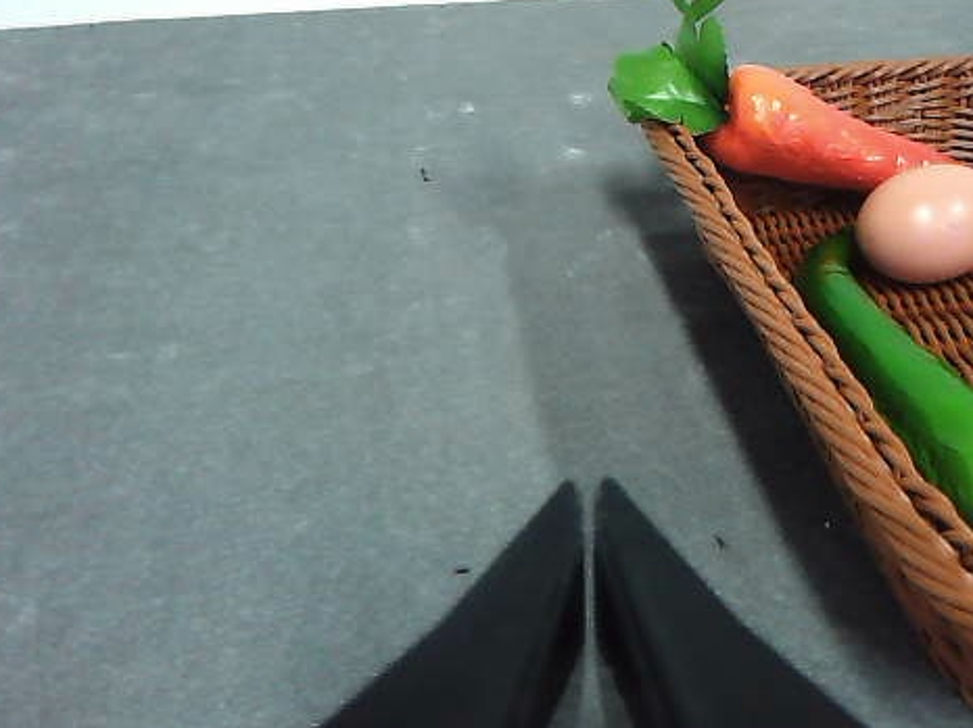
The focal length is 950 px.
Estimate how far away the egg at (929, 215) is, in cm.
36.3
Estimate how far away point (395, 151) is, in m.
0.517
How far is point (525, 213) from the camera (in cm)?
45.6
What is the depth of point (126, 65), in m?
0.634
